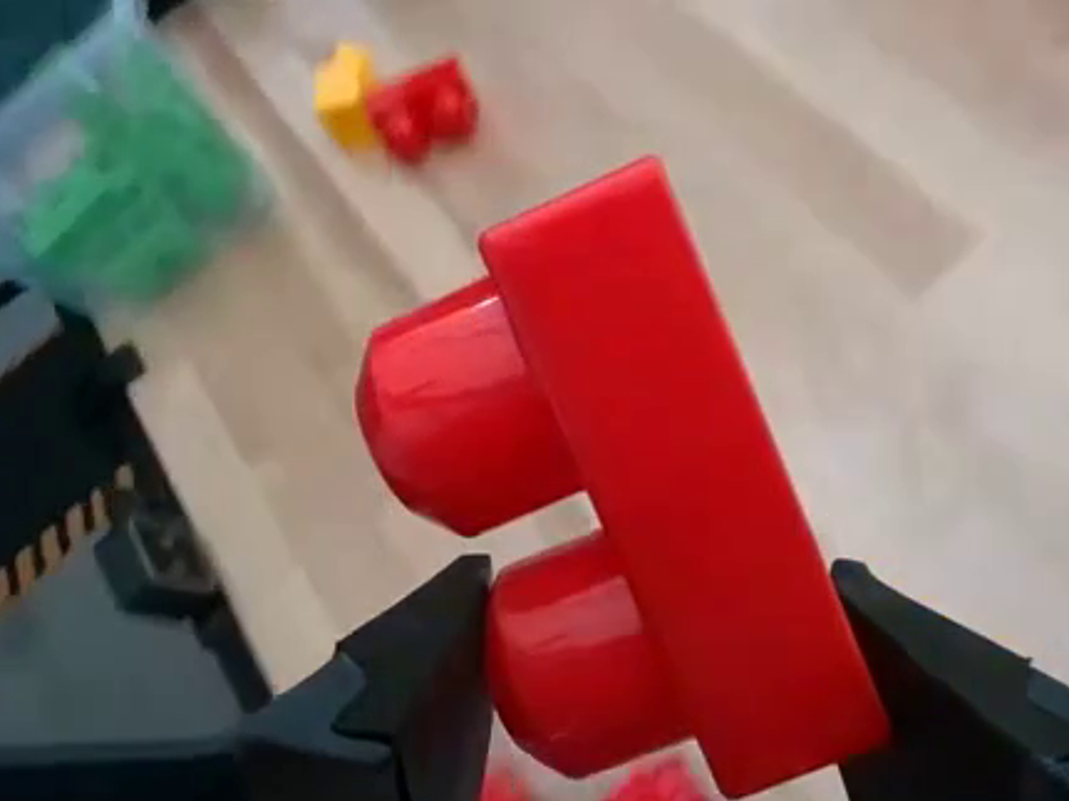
The camera sees the yellow-orange block at (345, 78) at a depth of 504 mm.
In camera coordinates, the red block at (422, 107) has a depth of 485 mm.
The actual distance between the yellow-orange block at (345, 78) and the red block at (422, 107) is close to 62 mm.
